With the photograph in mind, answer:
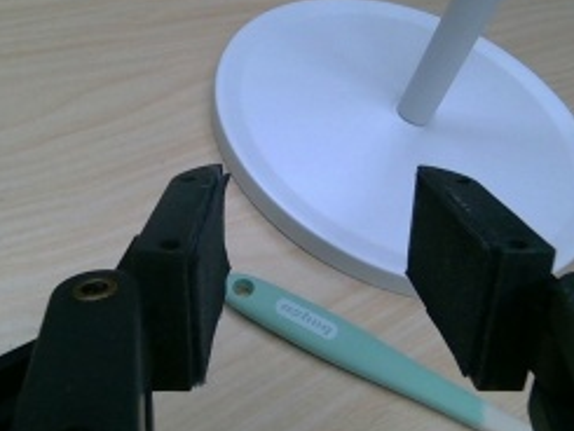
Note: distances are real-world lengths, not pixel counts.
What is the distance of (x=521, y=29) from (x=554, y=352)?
362 millimetres

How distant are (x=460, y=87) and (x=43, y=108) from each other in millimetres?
222

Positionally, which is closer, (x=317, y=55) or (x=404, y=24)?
(x=317, y=55)

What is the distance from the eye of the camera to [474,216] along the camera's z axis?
3.47 inches

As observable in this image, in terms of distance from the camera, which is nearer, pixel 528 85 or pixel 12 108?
pixel 12 108

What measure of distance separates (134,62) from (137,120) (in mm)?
43

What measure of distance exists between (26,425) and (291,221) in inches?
6.48

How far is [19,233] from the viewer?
19.4cm

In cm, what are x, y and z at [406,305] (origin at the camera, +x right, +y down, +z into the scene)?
(4.9, 3.7, 21.0)

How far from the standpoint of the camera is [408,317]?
207mm

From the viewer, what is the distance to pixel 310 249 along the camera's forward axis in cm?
21.4

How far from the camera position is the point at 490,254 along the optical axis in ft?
0.260

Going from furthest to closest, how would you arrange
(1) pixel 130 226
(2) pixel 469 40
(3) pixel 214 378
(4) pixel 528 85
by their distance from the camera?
1. (4) pixel 528 85
2. (2) pixel 469 40
3. (1) pixel 130 226
4. (3) pixel 214 378

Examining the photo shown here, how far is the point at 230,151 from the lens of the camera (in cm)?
22.8

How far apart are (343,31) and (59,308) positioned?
27.0cm

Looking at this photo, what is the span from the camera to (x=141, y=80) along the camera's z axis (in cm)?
25.7

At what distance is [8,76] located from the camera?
240 millimetres

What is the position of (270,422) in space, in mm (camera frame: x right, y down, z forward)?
(-6, 70, 172)

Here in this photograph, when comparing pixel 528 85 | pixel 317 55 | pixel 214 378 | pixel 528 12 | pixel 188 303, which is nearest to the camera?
pixel 188 303

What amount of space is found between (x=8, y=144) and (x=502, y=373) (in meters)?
0.211

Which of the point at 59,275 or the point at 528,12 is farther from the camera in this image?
the point at 528,12

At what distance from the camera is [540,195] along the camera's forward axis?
0.252 m

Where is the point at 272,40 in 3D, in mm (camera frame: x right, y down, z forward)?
(-8, -96, 280)
